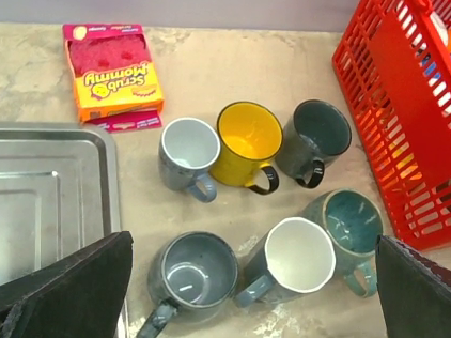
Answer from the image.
Prompt: If the box drawn around the dark green mug @ <350, 218> is expanded until it covers the small grey mug @ <188, 143> too, which vertical edge of the box stays where it was, the left or right one?
Response: Right.

Prompt: If the image were rotated by 180 degrees, would the yellow mug @ <250, 131> lie to the left or right of the dark green mug @ <350, 218>?
Response: Right.

Prompt: Suppose a toy car drives from the tray @ <22, 193> straight to the photo's left side. Does it have to cross the middle of the photo?
Response: No.

